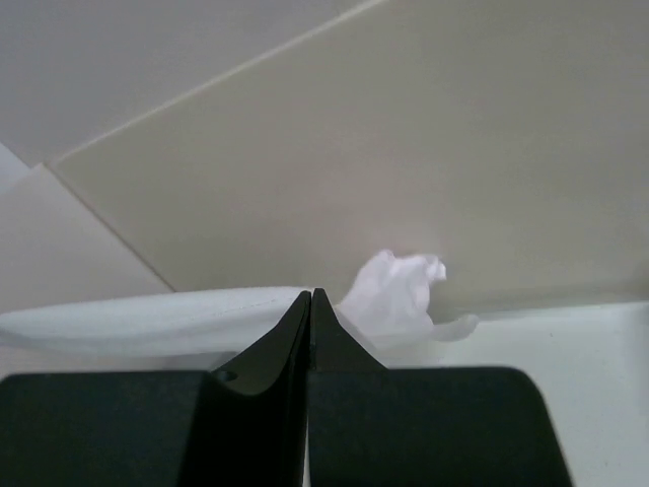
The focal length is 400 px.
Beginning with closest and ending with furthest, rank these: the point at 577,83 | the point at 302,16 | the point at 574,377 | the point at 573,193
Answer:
1. the point at 577,83
2. the point at 302,16
3. the point at 573,193
4. the point at 574,377

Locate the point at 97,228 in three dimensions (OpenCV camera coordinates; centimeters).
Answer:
(-50.0, -4.0, 86.7)

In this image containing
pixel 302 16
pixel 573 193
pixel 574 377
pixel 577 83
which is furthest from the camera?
pixel 574 377

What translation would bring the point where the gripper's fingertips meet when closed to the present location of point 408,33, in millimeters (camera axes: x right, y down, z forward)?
(95, -254, 286)

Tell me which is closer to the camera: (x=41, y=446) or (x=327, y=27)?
(x=41, y=446)

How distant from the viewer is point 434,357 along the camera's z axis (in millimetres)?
721

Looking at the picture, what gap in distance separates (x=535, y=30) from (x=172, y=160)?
0.550 m

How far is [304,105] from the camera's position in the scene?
1.746 feet

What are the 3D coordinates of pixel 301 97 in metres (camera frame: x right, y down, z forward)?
(-0.032, -0.197, 0.526)

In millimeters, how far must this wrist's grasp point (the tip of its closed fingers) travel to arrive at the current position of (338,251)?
571

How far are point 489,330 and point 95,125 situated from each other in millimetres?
771

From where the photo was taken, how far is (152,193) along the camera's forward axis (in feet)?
2.452

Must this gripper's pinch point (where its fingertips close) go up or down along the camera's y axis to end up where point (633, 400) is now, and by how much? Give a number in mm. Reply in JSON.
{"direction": "down", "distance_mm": 189}

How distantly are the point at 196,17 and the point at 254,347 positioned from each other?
53.7 cm

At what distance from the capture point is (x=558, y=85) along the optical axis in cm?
42.9

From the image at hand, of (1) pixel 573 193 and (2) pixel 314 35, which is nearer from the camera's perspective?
(2) pixel 314 35

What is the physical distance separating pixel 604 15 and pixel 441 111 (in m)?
0.174

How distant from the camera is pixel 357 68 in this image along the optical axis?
47.8 cm

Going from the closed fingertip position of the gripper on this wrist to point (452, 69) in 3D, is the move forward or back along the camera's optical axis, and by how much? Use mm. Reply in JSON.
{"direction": "forward", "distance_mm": 298}

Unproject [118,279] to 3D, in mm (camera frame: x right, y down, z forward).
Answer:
(-470, 73, 895)

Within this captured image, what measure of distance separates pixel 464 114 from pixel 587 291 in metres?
0.372

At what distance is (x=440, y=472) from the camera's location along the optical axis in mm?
29

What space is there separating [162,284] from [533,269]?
0.826 metres

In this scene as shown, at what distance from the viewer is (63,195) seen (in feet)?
2.665

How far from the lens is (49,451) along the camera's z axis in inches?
1.19

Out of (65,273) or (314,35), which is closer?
(314,35)

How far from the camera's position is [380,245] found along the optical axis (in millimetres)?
679
